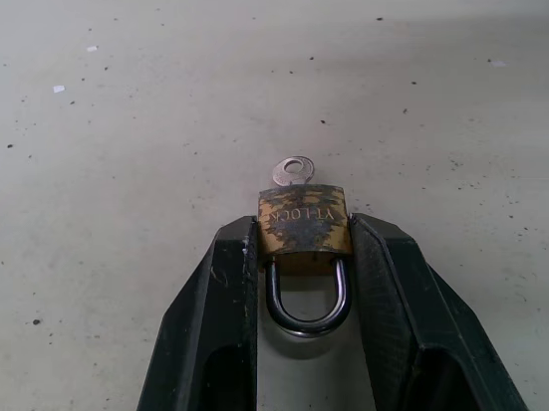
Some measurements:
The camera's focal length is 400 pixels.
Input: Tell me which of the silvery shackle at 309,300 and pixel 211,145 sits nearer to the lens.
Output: the silvery shackle at 309,300
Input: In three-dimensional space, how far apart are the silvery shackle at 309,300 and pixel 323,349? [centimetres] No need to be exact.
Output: 1 cm
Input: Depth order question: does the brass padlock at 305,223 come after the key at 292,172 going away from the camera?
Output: no
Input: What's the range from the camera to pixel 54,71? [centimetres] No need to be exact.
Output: 17 cm
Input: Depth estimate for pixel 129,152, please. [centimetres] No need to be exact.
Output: 13 cm
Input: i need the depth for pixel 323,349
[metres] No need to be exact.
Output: 0.09 m
